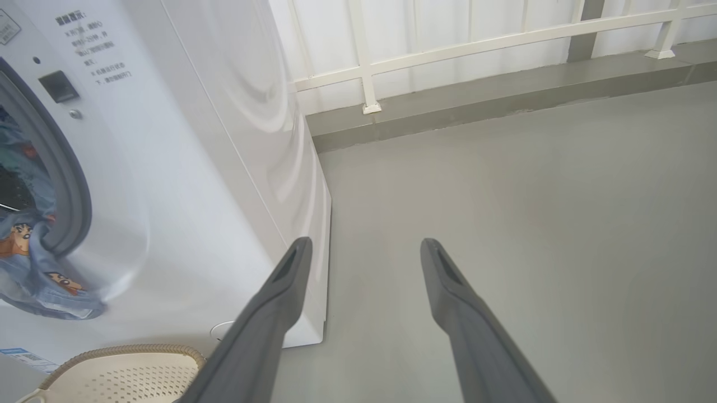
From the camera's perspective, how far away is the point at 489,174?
0.781 meters

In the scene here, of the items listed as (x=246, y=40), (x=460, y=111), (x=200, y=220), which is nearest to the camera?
(x=200, y=220)

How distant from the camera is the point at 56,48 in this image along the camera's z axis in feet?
0.595

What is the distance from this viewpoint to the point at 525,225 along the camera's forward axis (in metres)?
0.619

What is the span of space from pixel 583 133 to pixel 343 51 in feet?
2.861

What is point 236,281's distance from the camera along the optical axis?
35.5 cm

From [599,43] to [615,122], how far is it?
0.531 metres

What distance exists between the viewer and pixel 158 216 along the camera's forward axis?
28.0 cm

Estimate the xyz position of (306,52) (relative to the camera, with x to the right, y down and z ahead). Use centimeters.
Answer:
(-19.4, -64.2, 102.9)

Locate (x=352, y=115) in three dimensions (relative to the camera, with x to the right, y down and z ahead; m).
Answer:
(-0.021, -0.451, 1.152)

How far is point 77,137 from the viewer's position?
9.58 inches

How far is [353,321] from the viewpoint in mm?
528

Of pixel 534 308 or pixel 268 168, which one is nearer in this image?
pixel 268 168

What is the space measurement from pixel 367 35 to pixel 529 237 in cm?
91.0

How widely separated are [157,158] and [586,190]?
2.780ft

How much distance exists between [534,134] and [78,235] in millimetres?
1124

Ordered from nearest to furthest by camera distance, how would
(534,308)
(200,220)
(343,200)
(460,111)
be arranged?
(200,220), (534,308), (343,200), (460,111)

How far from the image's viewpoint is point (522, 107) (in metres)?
1.002

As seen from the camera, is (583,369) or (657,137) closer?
(583,369)

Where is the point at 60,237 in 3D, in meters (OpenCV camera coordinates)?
(-0.357, 0.017, 0.316)

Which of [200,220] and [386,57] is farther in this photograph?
[386,57]

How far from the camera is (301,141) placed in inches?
23.44

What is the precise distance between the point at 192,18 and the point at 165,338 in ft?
1.490
